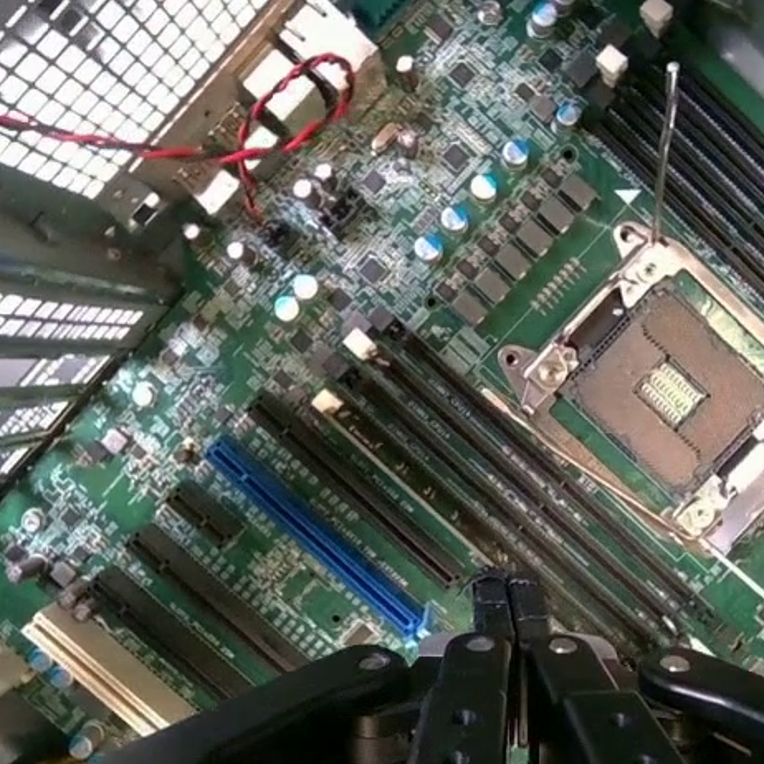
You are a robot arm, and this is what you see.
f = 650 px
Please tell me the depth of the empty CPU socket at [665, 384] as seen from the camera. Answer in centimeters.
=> Approximately 21.8 cm.
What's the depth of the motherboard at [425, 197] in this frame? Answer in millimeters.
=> Approximately 214 mm.
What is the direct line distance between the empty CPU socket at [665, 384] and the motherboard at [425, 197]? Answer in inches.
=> Somewhere around 4.0 in.
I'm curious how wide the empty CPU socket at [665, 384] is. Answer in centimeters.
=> Close to 6.0 cm.
